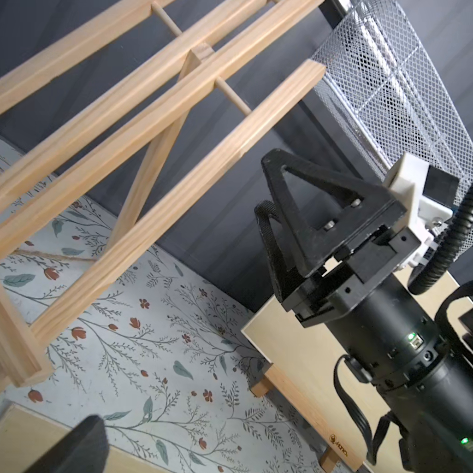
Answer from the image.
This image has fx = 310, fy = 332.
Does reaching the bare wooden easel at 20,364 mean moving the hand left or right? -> left
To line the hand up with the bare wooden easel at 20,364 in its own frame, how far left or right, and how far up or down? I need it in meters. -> left: 0.135, down: 0.045
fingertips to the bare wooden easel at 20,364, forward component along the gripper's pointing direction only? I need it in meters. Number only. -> 0.070
